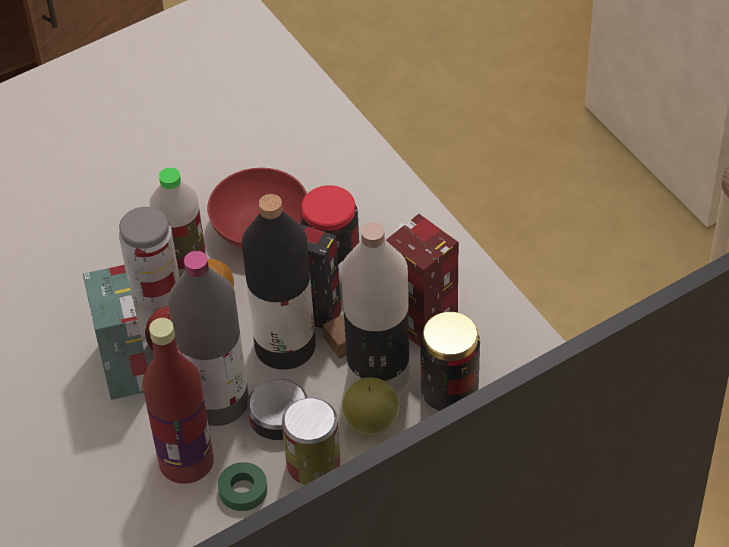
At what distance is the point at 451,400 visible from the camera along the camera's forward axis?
2603 millimetres

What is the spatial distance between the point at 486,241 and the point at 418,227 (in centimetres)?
131.9

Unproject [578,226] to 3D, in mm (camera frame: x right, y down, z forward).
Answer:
(445, -97, 3932)

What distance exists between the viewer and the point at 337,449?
2534 millimetres

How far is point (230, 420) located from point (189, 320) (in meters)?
0.233

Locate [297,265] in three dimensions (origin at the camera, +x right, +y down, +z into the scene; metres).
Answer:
(-0.090, -0.011, 2.525)

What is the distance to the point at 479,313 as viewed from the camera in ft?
8.990

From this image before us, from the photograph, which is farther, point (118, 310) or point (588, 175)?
point (588, 175)

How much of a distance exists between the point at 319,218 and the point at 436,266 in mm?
228

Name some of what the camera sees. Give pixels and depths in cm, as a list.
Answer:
- box (427, 271): 257.1 cm
- jar (148, 256): 266.4 cm

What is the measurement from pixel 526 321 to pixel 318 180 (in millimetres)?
415

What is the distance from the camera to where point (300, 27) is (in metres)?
4.332

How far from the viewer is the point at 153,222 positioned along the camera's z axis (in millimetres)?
2667

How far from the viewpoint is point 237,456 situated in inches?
102.23

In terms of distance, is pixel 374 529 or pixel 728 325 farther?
pixel 728 325

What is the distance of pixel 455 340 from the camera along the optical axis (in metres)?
2.541

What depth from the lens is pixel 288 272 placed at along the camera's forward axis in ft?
8.277

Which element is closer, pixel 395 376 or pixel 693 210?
pixel 395 376
